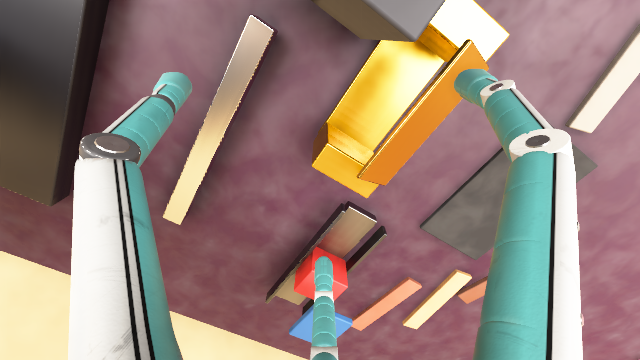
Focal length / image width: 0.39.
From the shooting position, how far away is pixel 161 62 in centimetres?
28.5

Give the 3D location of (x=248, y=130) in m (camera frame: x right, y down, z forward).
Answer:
(-0.088, -0.061, 0.321)

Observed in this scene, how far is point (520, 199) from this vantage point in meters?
0.064

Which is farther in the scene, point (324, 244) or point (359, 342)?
point (359, 342)

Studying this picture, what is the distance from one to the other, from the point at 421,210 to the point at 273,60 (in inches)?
11.00

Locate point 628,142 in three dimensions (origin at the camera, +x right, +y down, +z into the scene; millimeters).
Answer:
(384, -47, 324)

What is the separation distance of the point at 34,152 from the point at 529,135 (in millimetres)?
459

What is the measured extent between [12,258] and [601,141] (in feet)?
3.659

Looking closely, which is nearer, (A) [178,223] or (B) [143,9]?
(B) [143,9]

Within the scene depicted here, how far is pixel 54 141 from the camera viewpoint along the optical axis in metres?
0.298

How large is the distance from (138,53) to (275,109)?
155 mm

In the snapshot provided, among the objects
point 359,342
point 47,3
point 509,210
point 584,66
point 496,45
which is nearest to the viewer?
point 509,210

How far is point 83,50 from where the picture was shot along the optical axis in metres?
0.259

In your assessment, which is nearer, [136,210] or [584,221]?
[136,210]

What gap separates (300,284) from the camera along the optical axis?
1.175 ft

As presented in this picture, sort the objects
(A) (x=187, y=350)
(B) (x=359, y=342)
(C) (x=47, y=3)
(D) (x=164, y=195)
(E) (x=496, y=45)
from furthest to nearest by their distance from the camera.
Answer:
(A) (x=187, y=350) > (B) (x=359, y=342) > (D) (x=164, y=195) > (C) (x=47, y=3) > (E) (x=496, y=45)

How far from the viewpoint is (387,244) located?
0.408 meters

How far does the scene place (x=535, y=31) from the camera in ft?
0.877

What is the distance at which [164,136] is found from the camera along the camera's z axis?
32.6 centimetres

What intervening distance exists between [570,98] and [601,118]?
45 mm

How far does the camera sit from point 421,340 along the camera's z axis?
53.3 centimetres

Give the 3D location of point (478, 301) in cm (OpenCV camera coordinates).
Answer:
(28.8, 22.1, 47.2)

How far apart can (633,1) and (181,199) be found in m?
0.534
